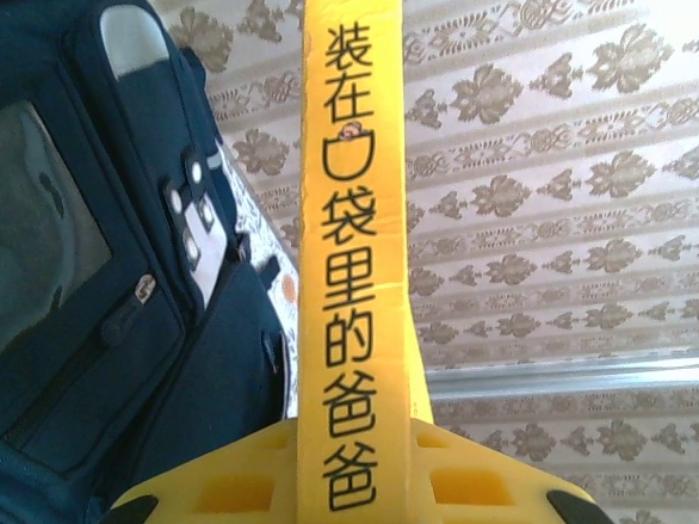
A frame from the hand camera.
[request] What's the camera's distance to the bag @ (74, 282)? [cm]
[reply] Somewhere near 20.9cm.
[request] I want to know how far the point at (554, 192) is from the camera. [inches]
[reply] Depth: 22.9in.
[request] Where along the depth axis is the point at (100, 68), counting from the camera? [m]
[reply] It's 0.227m away.
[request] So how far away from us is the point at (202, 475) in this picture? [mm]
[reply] It's 68mm away.
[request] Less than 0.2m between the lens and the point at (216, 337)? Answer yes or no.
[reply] no
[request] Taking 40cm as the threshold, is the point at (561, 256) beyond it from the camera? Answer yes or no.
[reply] yes
